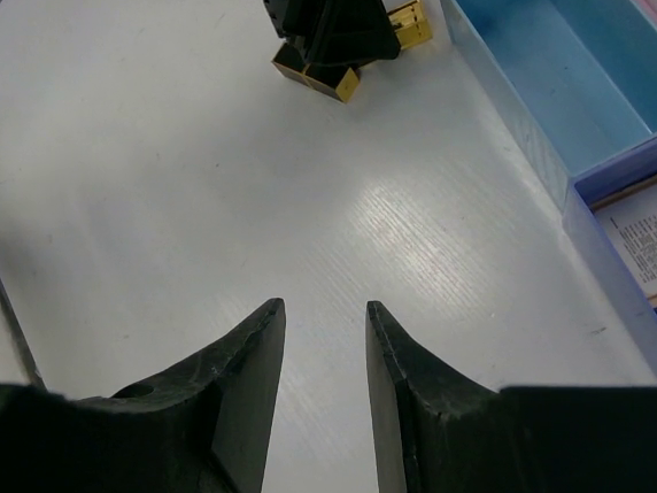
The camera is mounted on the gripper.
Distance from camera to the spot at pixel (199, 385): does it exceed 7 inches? no
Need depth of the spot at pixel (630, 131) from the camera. ~11.0 inches
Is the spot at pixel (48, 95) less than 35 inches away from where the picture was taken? yes
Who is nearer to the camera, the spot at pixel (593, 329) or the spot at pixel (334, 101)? the spot at pixel (593, 329)
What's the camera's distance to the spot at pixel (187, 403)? ~2.6 inches
